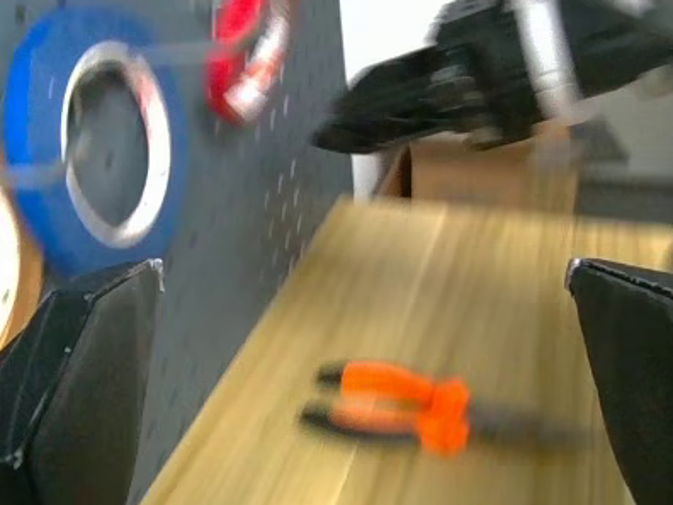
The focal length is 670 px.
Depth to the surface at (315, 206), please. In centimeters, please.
about 55.1 cm
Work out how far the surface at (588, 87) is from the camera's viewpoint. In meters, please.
about 0.266 m
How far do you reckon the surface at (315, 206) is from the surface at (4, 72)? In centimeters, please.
about 34.0 cm
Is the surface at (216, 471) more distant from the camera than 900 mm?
no
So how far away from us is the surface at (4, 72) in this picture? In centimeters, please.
about 22.6 cm
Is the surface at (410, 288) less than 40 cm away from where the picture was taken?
no
